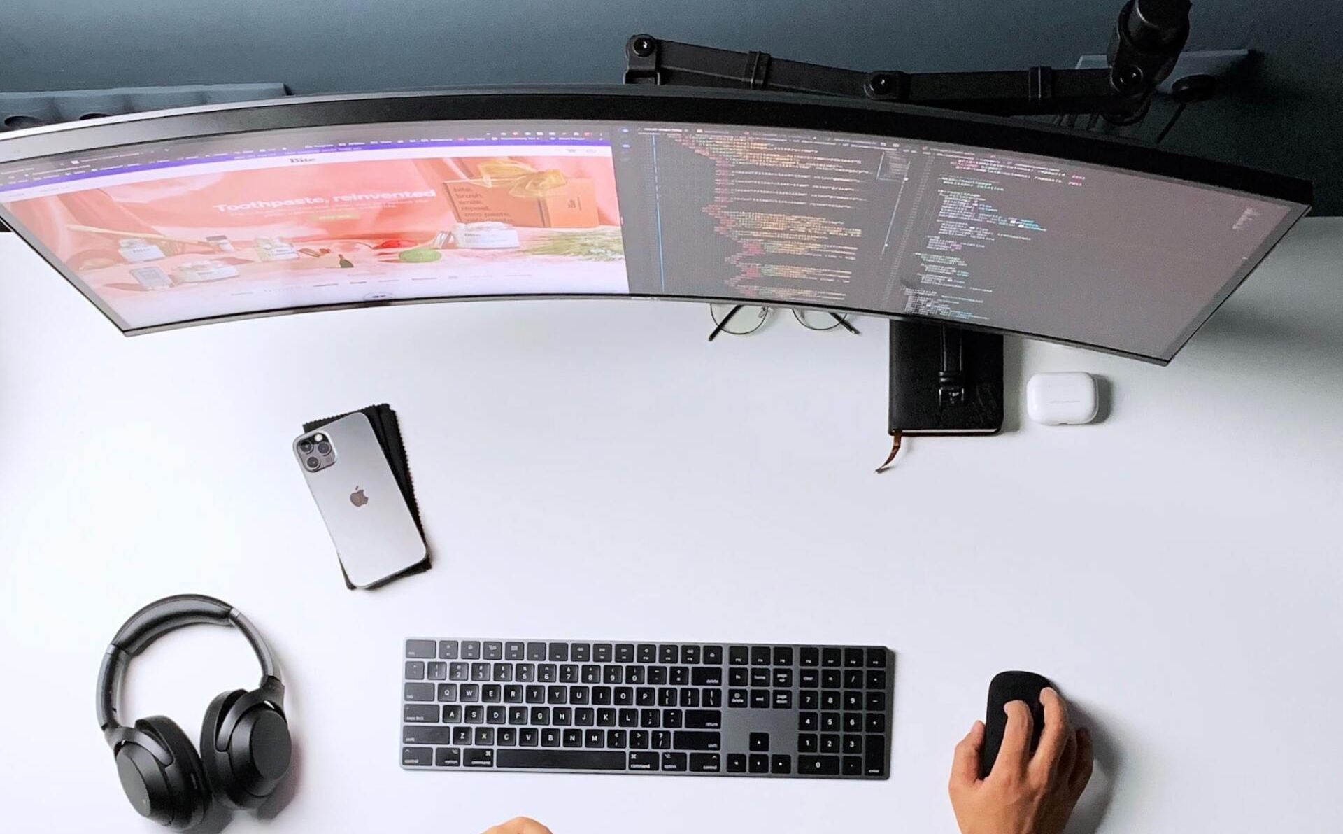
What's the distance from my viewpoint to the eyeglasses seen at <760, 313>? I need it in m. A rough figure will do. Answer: The camera is 1.32 meters from the eyeglasses seen at <760, 313>.
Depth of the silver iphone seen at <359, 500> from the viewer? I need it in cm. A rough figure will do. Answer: It's roughly 128 centimeters from the lens.
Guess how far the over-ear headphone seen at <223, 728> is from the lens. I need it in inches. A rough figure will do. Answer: The depth is 48 inches.
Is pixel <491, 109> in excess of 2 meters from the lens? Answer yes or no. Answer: No.
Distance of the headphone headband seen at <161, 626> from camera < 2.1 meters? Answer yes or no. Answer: Yes.
